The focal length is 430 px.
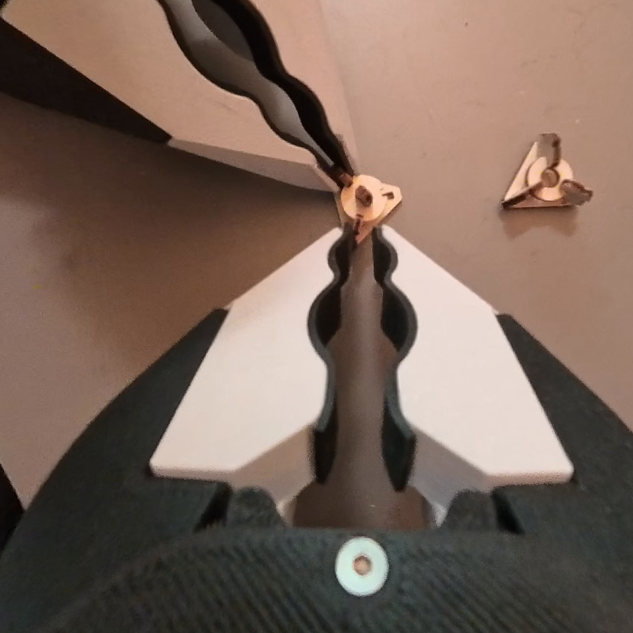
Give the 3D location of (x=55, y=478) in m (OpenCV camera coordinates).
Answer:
(-0.037, 0.022, 0.070)

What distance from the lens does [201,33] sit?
16.7 cm

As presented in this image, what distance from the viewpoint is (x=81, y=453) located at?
0.073 m

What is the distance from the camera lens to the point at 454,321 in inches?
3.54

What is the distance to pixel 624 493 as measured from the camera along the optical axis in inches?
2.35

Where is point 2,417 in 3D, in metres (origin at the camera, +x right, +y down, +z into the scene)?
(-0.126, 0.038, 0.200)

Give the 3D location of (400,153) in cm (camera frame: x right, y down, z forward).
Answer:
(3.5, -6.7, 16.6)

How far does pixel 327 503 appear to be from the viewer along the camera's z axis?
19.3cm

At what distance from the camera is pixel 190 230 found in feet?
0.590

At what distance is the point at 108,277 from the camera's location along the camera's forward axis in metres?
0.186

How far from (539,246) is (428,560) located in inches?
5.89

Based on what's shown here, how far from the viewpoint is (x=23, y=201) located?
0.606 feet

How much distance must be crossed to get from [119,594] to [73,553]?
0.012m

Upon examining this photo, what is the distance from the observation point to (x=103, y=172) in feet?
0.589
